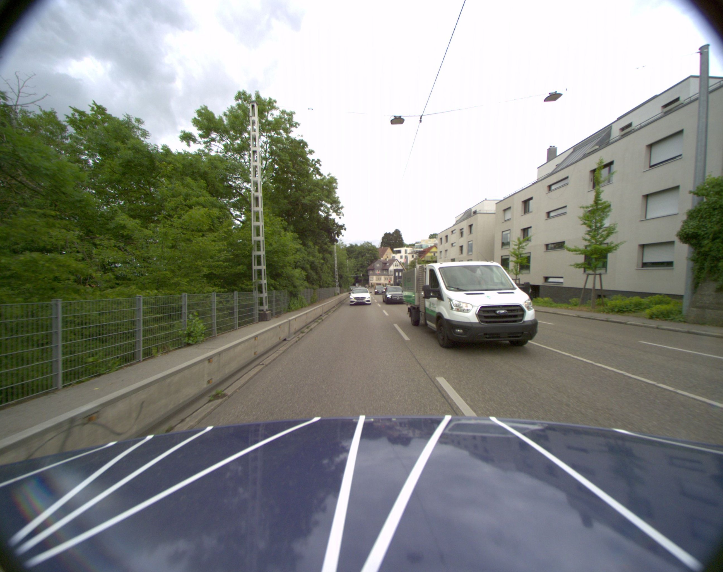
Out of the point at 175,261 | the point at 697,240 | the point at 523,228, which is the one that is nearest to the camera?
the point at 175,261

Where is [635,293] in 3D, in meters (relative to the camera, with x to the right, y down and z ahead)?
(16.22, 0.25, 15.12)

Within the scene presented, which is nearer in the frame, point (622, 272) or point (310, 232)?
point (622, 272)

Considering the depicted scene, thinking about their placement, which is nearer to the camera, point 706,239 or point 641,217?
point 706,239

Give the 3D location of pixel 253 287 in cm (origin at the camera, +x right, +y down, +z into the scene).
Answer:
(-449, -5, 1046)

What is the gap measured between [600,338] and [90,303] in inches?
488

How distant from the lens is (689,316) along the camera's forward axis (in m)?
9.15

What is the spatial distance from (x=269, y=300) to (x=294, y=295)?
3253 mm

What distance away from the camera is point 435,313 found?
21.9 feet

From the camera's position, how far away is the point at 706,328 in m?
8.63

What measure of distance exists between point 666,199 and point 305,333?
20249 mm

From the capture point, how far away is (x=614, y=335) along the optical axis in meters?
8.17

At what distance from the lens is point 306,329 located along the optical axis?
9.60m

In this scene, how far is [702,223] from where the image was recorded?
8.61m

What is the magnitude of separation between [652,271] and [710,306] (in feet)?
23.7

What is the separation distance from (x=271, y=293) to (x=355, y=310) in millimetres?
6513

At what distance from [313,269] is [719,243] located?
20.2m

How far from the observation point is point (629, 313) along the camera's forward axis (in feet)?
38.5

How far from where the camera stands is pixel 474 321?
6.49 metres

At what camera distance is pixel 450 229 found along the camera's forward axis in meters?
47.8

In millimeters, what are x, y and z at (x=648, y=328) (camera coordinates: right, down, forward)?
(10368, 1420, 9222)

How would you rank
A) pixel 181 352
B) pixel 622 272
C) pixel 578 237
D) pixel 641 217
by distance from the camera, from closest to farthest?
1. pixel 181 352
2. pixel 641 217
3. pixel 622 272
4. pixel 578 237

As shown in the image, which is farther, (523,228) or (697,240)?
(523,228)
